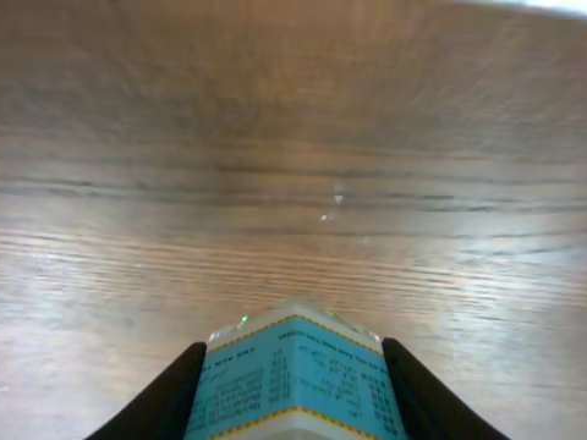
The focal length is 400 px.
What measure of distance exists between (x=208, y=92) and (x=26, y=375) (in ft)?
0.47

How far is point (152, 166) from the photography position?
0.12 m

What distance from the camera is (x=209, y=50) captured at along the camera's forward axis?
0.11 meters

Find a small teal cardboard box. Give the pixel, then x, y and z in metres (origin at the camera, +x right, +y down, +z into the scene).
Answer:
[291, 390], at (0.000, 0.028, 0.064)

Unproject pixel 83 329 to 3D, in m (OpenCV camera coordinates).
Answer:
(-0.080, 0.042, 0.152)

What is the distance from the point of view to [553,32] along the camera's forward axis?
102 mm

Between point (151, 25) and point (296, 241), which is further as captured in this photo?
point (296, 241)

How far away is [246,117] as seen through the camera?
0.11m

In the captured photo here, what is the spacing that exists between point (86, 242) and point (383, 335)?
4.38 inches

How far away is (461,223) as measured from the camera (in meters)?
0.13

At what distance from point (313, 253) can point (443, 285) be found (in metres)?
0.05

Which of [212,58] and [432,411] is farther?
[212,58]

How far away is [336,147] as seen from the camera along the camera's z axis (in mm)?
117

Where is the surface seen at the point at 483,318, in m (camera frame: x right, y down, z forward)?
(0.071, 0.037, 0.146)

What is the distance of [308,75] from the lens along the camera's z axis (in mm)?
108

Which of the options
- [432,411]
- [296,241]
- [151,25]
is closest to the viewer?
[432,411]

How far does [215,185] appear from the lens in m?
0.12

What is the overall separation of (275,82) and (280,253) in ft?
0.18
